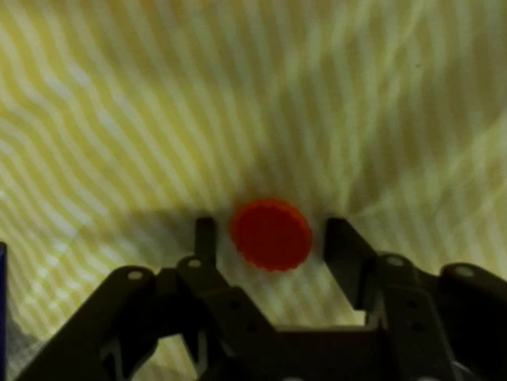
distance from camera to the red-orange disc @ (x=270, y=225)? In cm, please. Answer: Around 14.6 cm.
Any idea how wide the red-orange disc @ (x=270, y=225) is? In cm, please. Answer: Around 3.0 cm.
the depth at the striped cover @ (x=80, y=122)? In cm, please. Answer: Around 13.5 cm.
